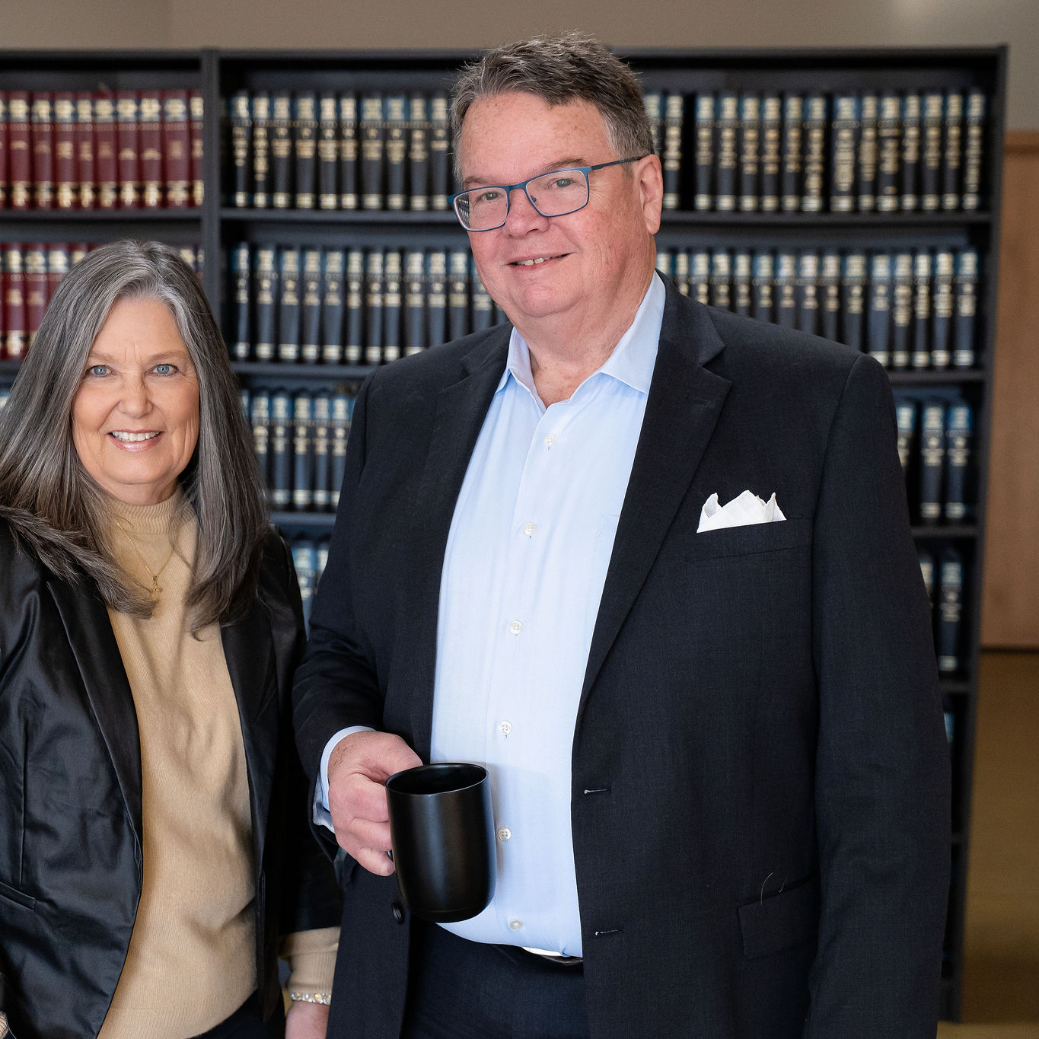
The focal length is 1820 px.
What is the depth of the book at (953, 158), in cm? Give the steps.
Opposite edges: (954, 90), (950, 210)
True span: about 25.1 cm
Span in pixels = sqrt((954 - 950)^2 + (210 - 90)^2) = 120 px
Distance = focal length * true span / span in pixels = 1820 * 25.1 / 120 = 380.7 cm
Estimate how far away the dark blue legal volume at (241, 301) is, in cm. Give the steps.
Opposite edges: (241, 242), (241, 359)
True span: about 25.9 cm
Span in pixels = 359 - 242 = 117 px
Distance = focal length * true span / span in pixels = 1820 * 25.9 / 117 = 402.9 cm
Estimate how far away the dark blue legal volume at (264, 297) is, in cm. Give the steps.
Opposite edges: (267, 247), (265, 360)
True span: about 25.0 cm
Span in pixels = sqrt((267 - 265)^2 + (360 - 247)^2) = 113 px
Distance = focal length * true span / span in pixels = 1820 * 25.0 / 113 = 402.7 cm
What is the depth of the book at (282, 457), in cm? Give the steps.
Opposite edges: (281, 390), (279, 508)
True span: about 26.2 cm
Span in pixels = sqrt((281 - 279)^2 + (508 - 390)^2) = 118 px
Distance = focal length * true span / span in pixels = 1820 * 26.2 / 118 = 404.1 cm
